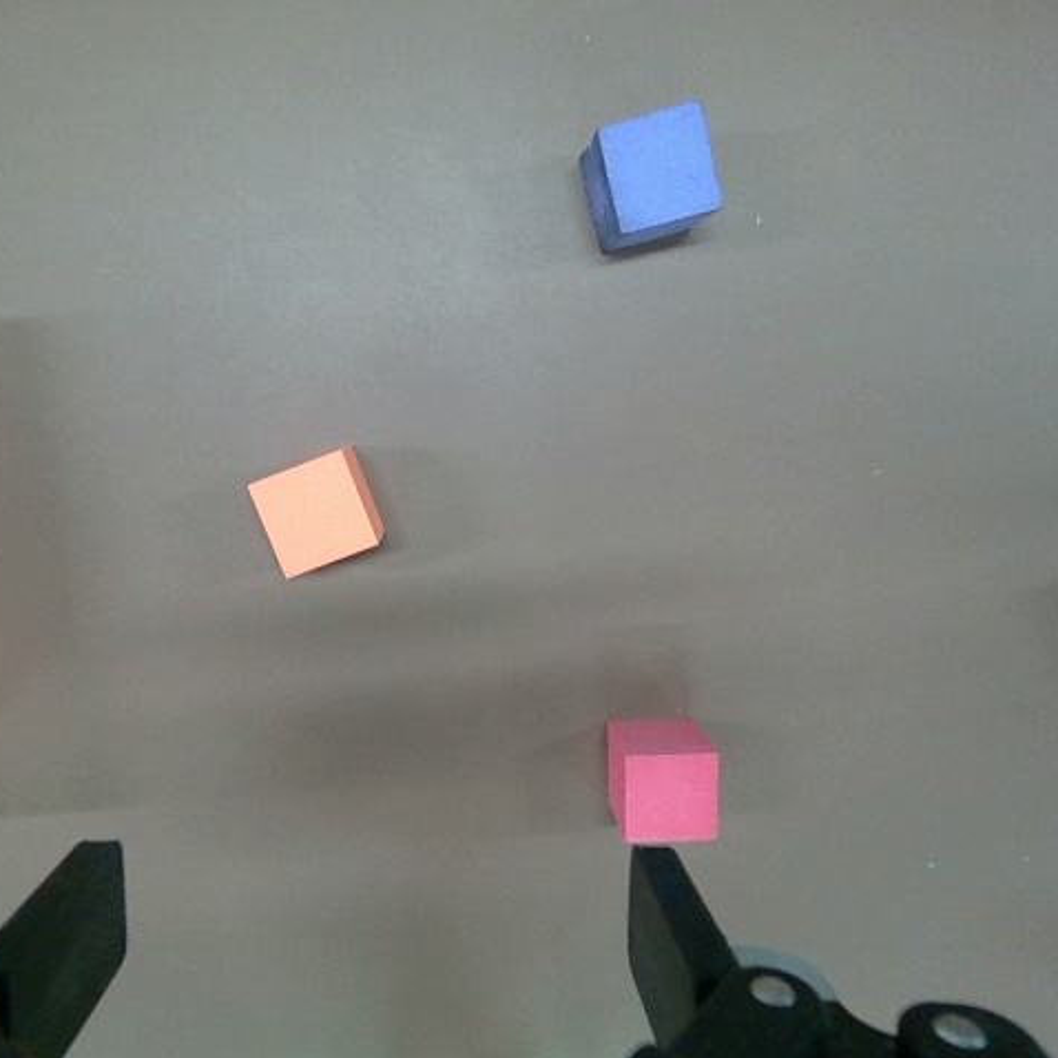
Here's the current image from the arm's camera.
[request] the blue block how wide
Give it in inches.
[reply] 2.8 inches
